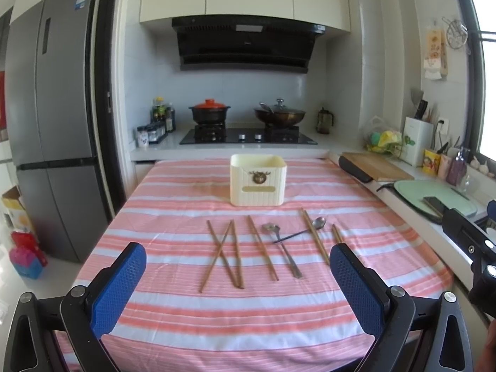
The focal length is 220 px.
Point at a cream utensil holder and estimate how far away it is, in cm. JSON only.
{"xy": [257, 177], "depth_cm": 60.2}
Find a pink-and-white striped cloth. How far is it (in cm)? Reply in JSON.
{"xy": [289, 330], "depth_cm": 27.4}
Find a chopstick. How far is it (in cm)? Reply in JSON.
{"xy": [253, 228], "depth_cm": 53.7}
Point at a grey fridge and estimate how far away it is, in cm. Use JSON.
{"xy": [63, 191], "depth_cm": 98.7}
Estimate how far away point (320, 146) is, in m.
1.12
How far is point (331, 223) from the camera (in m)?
0.55
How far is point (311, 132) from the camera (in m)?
1.46
